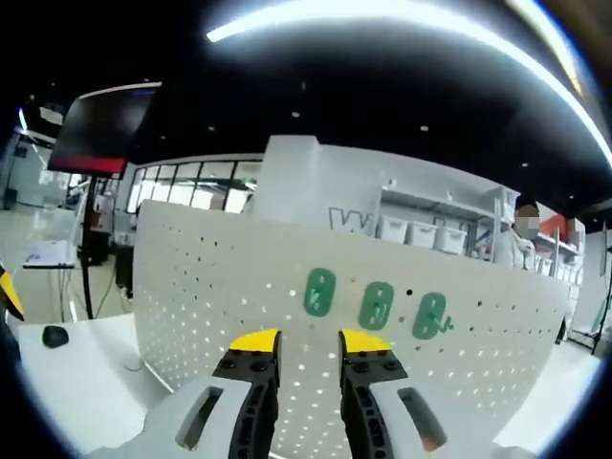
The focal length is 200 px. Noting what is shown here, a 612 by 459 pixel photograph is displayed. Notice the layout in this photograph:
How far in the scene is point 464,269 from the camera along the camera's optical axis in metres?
0.141

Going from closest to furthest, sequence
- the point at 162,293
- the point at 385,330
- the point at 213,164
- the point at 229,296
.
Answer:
the point at 385,330 < the point at 229,296 < the point at 162,293 < the point at 213,164

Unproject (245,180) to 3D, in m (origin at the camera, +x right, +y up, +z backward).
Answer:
(-1.236, 1.093, -3.656)

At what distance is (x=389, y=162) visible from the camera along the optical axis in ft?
8.358

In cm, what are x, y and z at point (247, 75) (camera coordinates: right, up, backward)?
(-71.9, 186.9, -169.7)

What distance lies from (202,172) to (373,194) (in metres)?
3.672

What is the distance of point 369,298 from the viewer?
165mm

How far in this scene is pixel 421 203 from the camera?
2083mm

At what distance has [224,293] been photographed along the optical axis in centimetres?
21.0

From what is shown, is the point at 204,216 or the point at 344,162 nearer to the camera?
the point at 204,216

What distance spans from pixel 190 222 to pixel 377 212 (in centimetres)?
191.4

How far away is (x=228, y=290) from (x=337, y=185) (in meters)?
2.701

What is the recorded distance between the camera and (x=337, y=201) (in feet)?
8.958

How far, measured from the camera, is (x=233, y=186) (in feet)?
12.194

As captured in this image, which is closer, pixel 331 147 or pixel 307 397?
pixel 307 397

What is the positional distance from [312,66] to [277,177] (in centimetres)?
160.2

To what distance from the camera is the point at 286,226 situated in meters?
0.192

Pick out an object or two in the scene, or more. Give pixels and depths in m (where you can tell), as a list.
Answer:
- white perforated mounting plate [220,277]: 0.213 m
- table [68,382]
